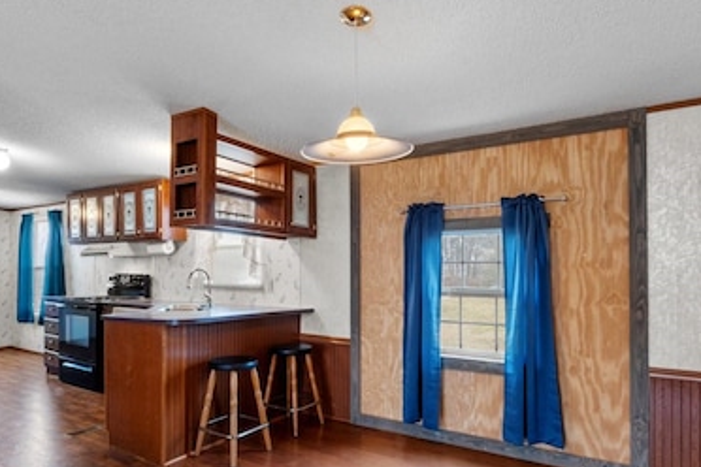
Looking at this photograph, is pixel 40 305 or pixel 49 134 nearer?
pixel 49 134

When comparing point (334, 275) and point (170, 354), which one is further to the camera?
point (334, 275)

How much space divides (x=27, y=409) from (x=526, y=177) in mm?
4707

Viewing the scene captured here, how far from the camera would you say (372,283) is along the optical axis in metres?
4.01

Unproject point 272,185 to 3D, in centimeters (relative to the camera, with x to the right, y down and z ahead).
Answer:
(-66, -38, 394)

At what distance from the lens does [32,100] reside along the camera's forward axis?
10.2ft

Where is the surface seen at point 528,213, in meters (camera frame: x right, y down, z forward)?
(1.18, -0.12, 3.32)

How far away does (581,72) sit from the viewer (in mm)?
2623

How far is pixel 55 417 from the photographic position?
3.91m

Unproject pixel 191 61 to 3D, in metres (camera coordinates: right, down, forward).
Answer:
(-0.82, -0.87, 2.45)

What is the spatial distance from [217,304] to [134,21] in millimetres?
3456

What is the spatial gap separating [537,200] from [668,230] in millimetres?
745

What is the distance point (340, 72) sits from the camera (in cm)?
260

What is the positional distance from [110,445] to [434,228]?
2.88 meters

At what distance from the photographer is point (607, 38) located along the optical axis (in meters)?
2.27

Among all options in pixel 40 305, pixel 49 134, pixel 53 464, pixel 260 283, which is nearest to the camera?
pixel 53 464

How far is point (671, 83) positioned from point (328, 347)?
9.88 ft

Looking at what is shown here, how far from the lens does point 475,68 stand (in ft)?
8.43

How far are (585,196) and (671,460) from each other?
1.68m

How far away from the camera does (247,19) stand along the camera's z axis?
208 cm

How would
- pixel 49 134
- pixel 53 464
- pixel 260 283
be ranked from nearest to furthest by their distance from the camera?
pixel 53 464 → pixel 49 134 → pixel 260 283

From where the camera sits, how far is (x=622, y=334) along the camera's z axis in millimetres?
3074

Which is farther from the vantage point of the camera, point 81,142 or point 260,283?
point 260,283
